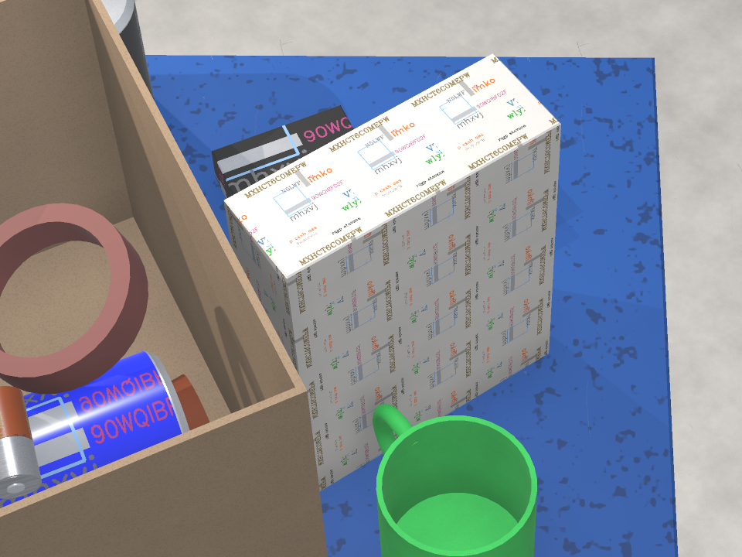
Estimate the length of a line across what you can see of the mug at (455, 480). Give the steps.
Actual span ≈ 8.3 cm
Edges: (376, 480), (536, 480)
Span in the image = 536 - 376 = 160 px
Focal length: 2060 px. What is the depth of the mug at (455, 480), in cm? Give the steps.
Depth = focal length · actual span / span in the image = 2060 · 8.3 / 160 = 106.9 cm
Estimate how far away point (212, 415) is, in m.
1.20
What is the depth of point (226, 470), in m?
0.97
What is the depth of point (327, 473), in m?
1.16
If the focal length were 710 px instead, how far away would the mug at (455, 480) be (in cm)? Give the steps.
Depth = focal length · actual span / span in the image = 710 · 8.3 / 160 = 36.8 cm
